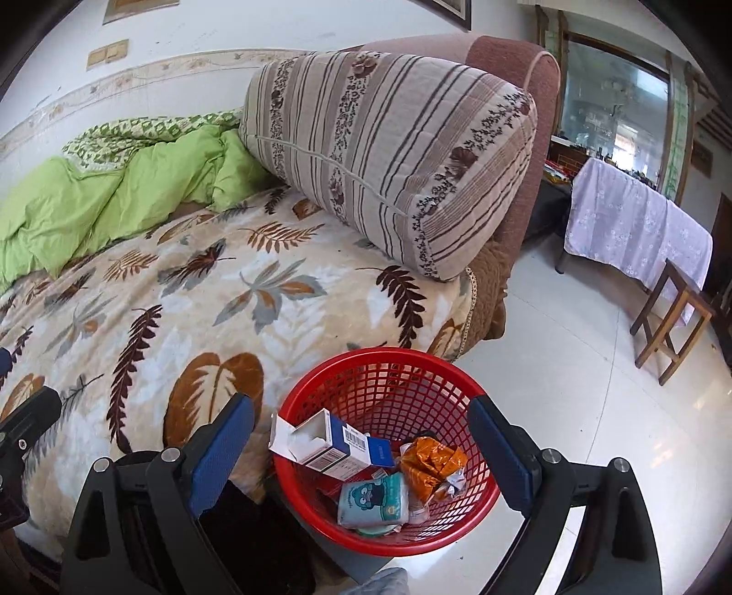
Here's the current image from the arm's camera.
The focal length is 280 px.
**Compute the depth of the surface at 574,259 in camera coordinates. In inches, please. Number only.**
62.0

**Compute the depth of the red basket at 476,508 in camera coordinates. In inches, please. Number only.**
7.0

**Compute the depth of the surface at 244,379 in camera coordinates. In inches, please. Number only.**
10.8

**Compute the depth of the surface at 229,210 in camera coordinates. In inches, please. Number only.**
23.9

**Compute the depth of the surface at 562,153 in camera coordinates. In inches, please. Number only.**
74.1

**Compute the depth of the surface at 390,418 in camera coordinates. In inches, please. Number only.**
13.9

